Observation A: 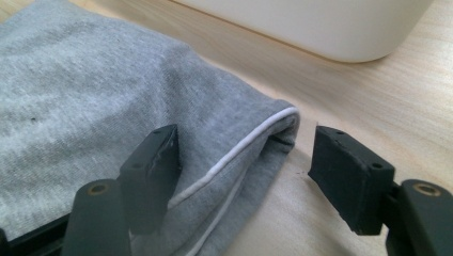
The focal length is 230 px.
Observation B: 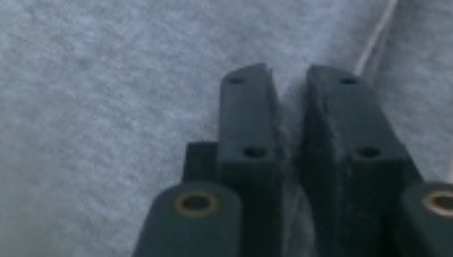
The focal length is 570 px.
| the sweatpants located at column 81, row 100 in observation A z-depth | 10.8 cm |
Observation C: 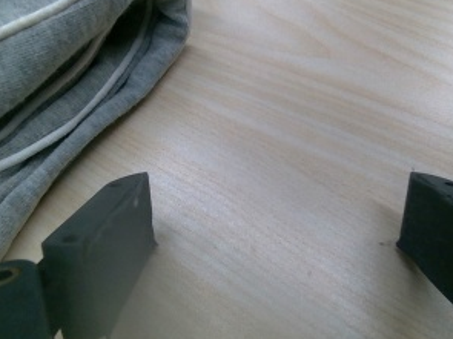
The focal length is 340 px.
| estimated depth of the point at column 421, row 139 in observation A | 11.4 cm |
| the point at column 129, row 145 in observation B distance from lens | 12.5 cm |
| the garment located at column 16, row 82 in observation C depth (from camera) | 9.9 cm |
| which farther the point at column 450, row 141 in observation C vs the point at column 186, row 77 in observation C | the point at column 186, row 77 in observation C |
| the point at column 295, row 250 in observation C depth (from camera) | 10.3 cm |
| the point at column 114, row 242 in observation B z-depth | 11.2 cm |
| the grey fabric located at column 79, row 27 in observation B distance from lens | 15.3 cm |
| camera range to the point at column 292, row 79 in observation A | 14.2 cm |
